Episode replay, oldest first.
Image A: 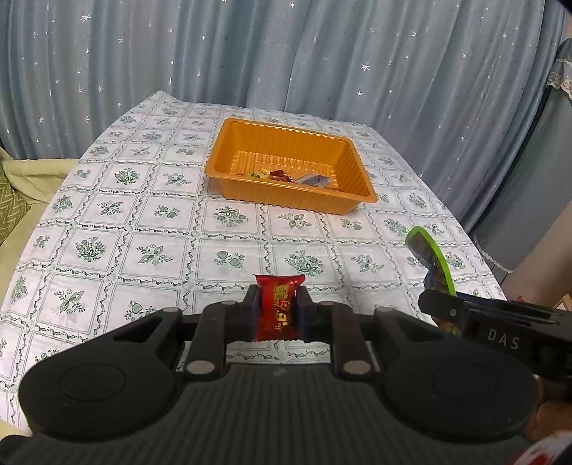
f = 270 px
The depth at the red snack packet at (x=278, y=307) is 13.6 centimeters.
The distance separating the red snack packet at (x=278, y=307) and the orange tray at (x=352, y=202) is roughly 32.3 centimeters.
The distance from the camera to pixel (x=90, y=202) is 36.4 centimeters.
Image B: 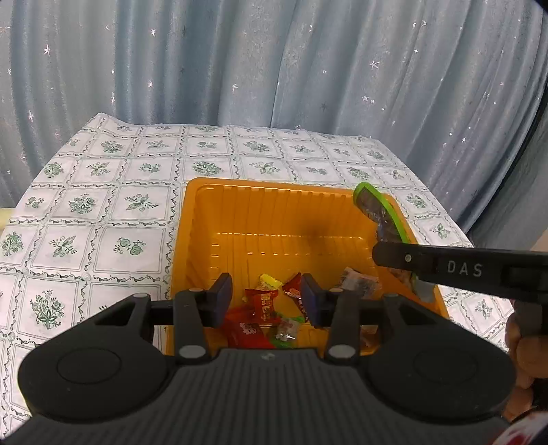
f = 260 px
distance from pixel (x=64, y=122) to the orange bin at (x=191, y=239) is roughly 57.9 centimeters
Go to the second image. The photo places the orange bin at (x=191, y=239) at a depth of 23.3 centimeters.
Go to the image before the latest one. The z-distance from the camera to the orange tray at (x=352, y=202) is 42.4 centimeters.
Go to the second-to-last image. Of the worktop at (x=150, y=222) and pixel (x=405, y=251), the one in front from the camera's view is the worktop at (x=150, y=222).
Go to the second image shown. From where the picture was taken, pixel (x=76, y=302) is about 20.9 centimeters away.
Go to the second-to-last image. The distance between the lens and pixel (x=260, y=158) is 54.6 centimeters.
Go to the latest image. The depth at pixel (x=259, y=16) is 40.7 centimeters.
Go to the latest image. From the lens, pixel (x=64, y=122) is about 47.2 centimeters away.
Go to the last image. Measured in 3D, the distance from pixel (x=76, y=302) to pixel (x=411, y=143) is 102.2 centimeters.
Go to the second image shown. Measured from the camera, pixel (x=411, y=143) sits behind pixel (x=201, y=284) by 57.3 centimeters.
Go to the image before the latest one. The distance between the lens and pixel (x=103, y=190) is 39.1 centimeters.
